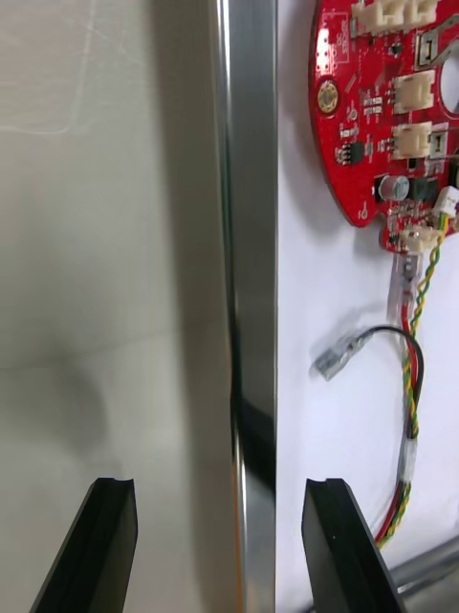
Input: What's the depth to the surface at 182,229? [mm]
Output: 103 mm.
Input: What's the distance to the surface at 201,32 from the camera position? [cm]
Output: 9.0 cm.
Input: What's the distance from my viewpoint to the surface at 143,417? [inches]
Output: 4.6 in.
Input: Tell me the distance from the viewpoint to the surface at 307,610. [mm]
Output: 184 mm.
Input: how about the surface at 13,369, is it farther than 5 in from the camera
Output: No.
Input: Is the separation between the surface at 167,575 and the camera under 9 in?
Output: Yes.
